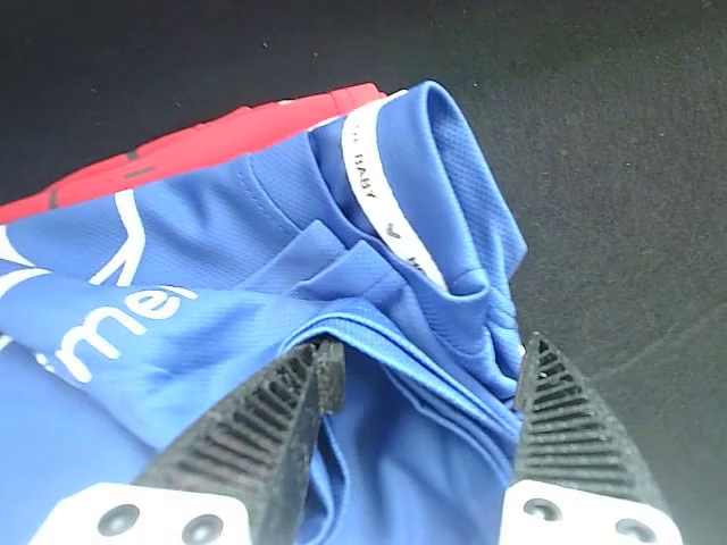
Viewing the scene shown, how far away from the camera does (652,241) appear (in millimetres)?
239

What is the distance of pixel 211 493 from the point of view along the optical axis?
80 mm

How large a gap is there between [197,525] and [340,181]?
0.101 m

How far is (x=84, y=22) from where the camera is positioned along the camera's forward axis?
22.4cm

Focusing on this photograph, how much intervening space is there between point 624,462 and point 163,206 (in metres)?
0.143

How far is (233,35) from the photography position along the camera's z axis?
23.2 cm

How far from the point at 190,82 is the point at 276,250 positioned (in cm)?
10.8

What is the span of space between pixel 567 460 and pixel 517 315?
0.141m

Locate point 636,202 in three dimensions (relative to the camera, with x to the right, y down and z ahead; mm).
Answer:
(130, -29, 242)

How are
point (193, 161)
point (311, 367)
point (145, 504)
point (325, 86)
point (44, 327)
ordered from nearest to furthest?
1. point (145, 504)
2. point (311, 367)
3. point (44, 327)
4. point (193, 161)
5. point (325, 86)

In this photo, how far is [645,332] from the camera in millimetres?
229

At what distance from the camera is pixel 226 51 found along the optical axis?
23.0 centimetres

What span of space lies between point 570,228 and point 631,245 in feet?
0.096

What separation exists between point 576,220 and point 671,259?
48 millimetres

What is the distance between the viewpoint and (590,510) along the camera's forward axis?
0.247 feet

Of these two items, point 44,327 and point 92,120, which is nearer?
point 44,327

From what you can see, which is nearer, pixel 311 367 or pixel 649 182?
pixel 311 367

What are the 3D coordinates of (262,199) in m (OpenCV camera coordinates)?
(-0.030, -0.021, 0.160)

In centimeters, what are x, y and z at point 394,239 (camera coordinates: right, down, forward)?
(1.0, -0.8, 14.5)

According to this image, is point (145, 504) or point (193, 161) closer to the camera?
point (145, 504)

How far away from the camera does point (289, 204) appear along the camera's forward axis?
159mm

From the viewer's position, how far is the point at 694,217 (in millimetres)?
244

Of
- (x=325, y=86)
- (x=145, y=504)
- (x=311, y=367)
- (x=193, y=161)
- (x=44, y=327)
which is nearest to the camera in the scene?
(x=145, y=504)
